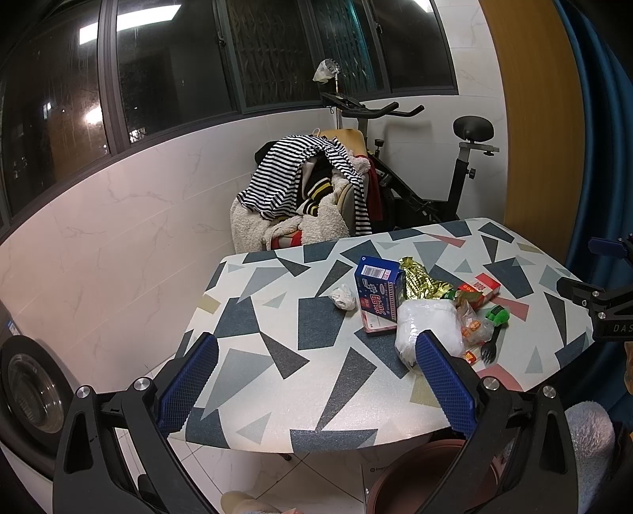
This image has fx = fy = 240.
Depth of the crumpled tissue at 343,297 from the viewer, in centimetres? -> I'd estimate 45.7 cm.
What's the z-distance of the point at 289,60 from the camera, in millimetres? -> 1382 mm, roughly.
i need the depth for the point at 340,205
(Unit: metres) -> Roughly 0.850 m.
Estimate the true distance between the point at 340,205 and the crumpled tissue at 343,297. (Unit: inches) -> The distance is about 18.8 in.
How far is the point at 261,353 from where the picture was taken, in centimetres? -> Somewhere near 41.9 cm.
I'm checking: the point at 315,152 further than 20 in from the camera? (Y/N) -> Y
